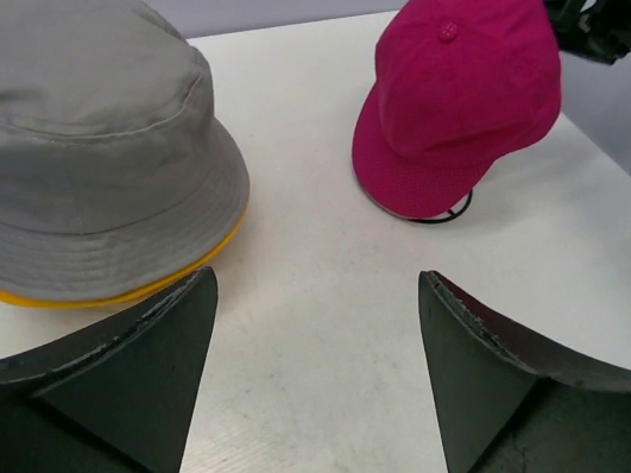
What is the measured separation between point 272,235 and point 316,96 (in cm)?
24.5

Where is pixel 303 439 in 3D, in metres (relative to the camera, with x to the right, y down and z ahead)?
(-0.010, 0.168, 0.391)

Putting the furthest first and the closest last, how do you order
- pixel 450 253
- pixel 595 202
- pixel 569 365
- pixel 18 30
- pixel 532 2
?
pixel 595 202
pixel 450 253
pixel 532 2
pixel 18 30
pixel 569 365

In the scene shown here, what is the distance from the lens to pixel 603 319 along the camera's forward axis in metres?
0.50

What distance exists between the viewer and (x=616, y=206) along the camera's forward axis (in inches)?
24.05

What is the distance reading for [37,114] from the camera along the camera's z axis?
0.854 feet

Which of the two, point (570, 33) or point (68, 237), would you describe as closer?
point (68, 237)

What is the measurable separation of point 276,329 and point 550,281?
1.038 feet

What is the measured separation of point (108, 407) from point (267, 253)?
0.41m

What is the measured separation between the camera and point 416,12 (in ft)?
1.33

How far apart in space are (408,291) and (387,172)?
0.13 meters

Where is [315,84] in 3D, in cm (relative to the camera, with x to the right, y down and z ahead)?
(0.0, -21.6, 66.3)

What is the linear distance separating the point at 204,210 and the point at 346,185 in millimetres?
230

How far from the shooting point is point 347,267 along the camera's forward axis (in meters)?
0.49

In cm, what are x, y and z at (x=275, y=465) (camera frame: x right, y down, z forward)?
(-3.2, 18.2, 37.7)

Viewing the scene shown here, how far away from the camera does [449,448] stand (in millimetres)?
113

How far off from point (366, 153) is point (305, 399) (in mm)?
277

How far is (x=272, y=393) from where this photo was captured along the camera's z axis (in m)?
0.41

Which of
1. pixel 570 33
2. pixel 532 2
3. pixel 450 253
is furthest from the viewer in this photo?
pixel 450 253

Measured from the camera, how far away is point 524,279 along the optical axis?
517 millimetres

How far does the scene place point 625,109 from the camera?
2.279 ft

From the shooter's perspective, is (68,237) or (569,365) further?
(68,237)

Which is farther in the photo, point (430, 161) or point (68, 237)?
point (430, 161)
